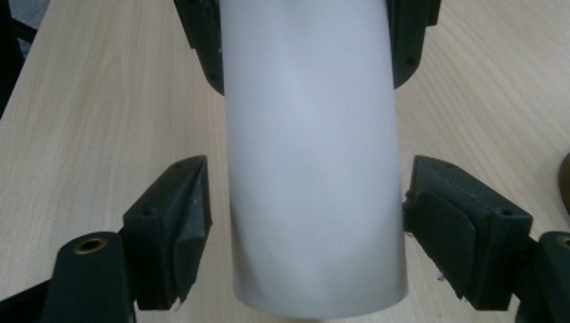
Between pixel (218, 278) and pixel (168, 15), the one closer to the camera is pixel (218, 278).
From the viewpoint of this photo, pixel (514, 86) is 0.25 m away.
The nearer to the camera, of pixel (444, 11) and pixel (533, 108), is pixel (533, 108).
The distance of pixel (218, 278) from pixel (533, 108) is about 0.25 m.
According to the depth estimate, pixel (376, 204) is 0.08 m from the camera.
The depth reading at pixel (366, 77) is 0.08 m.
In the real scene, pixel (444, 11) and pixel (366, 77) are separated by 0.28 m, point to point.
